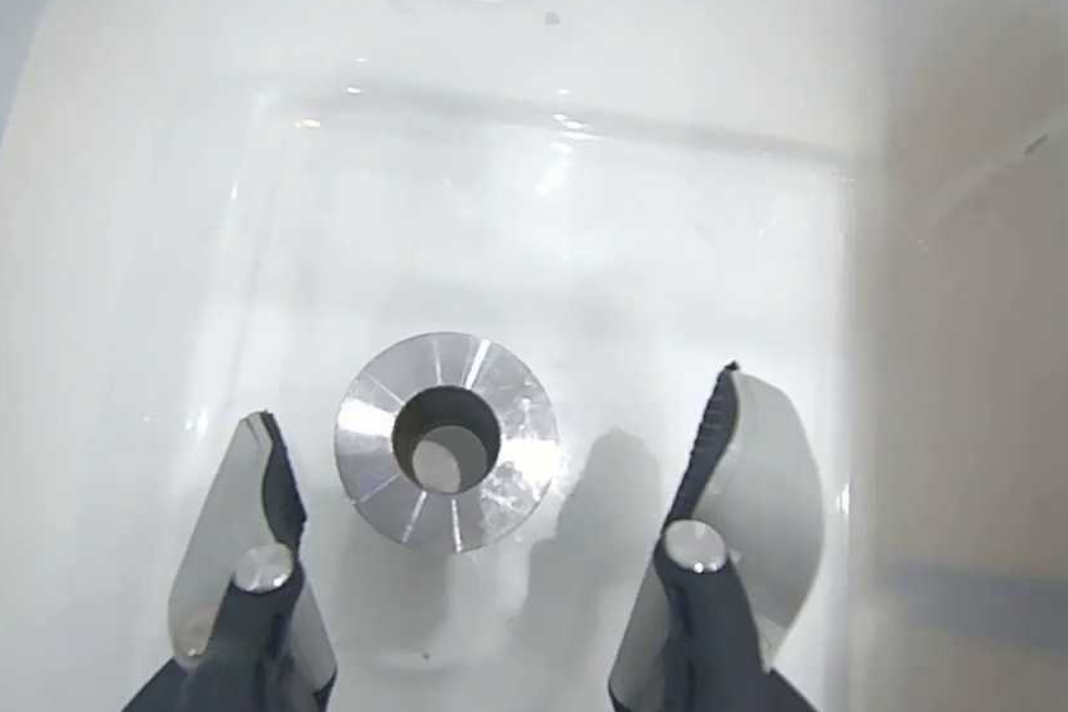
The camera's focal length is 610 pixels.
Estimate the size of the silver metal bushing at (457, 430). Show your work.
True size ≈ 3.8 cm
Edges: (367, 521), (524, 364)
Size in the image = sqrt((524 - 367)^2 + (521 - 364)^2) = 222 px
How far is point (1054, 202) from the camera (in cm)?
11.1
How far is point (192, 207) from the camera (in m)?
0.161
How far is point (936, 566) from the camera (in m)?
0.132
